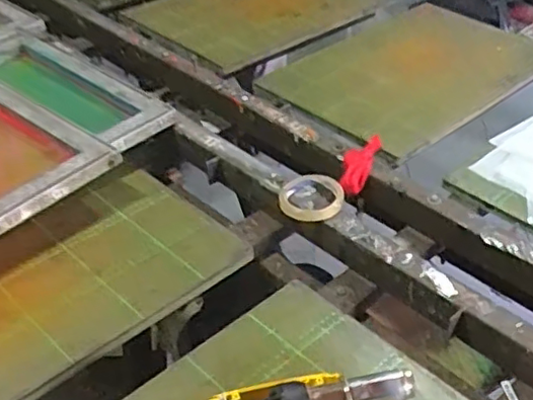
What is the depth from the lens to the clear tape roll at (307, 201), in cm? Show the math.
Opposite edges: (277, 197), (344, 197)
True span parallel to the image plane ≈ 10.1 cm
Span in pixels = 344 − 277 = 67 px
Focal length ≈ 640 px
Distance = focal length × true span / span in pixels = 640 × 10.1 / 67 = 96.5 cm
